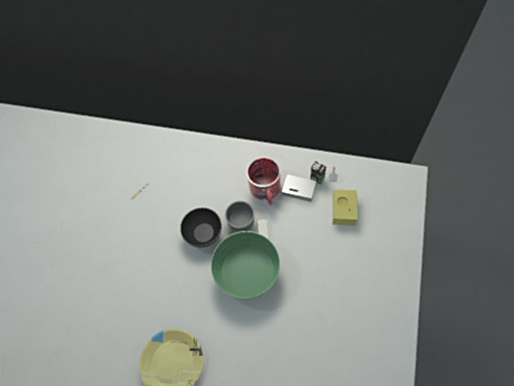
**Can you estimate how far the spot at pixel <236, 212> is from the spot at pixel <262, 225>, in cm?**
7.6

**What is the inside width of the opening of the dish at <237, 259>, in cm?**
14.4

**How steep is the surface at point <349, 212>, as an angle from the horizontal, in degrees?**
2

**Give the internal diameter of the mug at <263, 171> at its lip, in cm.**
7.3

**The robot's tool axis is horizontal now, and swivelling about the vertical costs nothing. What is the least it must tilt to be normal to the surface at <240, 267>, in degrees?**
90

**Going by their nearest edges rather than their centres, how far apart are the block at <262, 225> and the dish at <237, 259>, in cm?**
0.8

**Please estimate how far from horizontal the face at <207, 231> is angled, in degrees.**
1

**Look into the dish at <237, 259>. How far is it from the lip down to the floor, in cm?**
5.3

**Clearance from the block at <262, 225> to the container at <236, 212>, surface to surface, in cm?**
0.9

